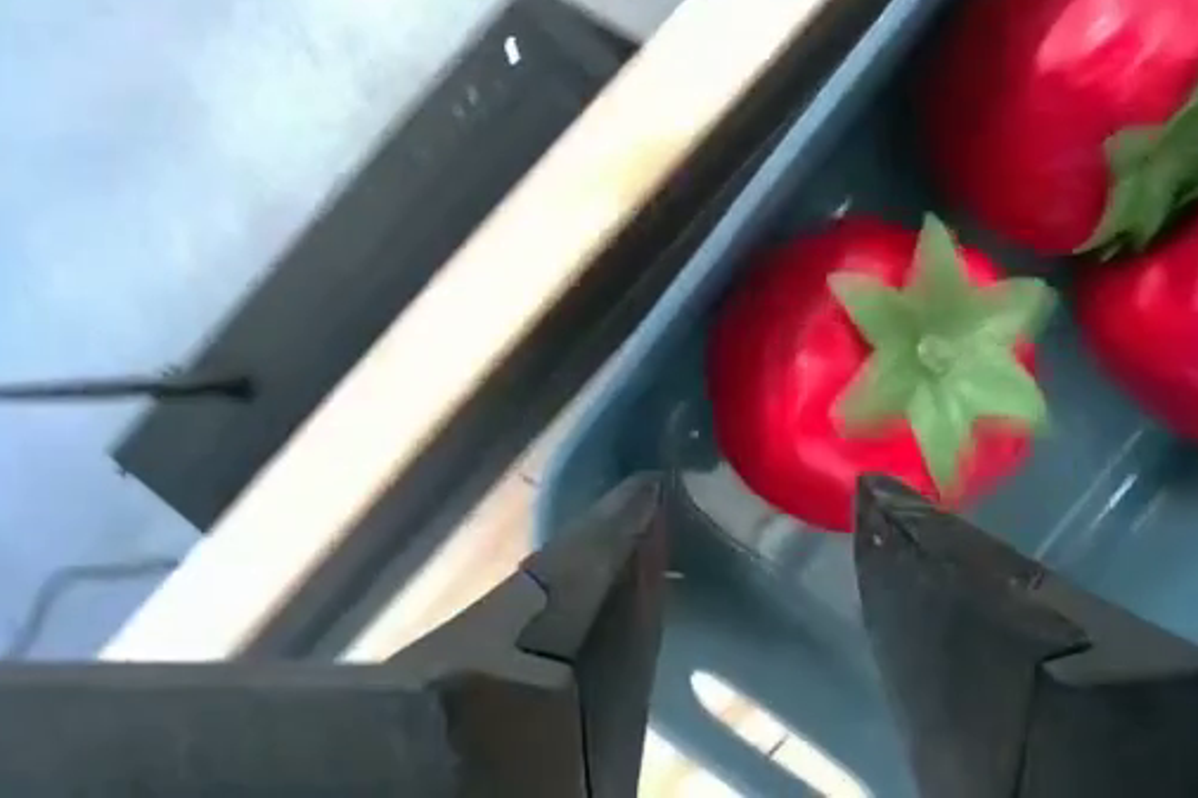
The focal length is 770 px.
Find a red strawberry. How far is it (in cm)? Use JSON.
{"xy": [884, 396], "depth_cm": 13.9}
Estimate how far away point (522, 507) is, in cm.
20.6
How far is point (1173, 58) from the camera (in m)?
0.14
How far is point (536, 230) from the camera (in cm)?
19.4
